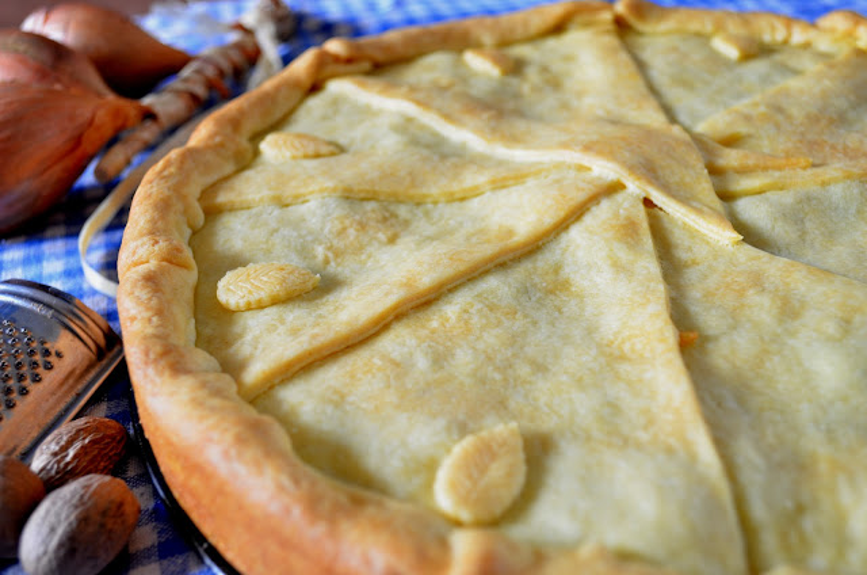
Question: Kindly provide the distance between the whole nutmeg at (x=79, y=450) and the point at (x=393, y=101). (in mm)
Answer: 181

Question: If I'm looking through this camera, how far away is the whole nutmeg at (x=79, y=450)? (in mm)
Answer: 308

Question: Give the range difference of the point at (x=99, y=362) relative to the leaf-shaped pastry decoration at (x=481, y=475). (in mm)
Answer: 77

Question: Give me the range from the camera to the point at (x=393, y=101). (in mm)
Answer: 426

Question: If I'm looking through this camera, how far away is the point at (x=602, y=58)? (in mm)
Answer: 452

